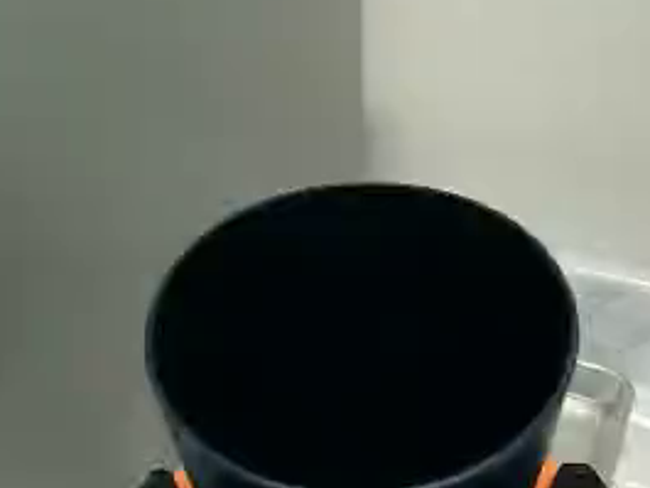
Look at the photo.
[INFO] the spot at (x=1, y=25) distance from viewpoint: 8.1 in
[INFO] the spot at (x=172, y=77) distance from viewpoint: 10.6 in
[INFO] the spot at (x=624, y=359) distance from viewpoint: 16.8 in
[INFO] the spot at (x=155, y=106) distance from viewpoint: 10.4 in
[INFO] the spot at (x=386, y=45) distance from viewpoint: 18.8 in
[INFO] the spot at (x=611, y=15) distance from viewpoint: 15.3 in
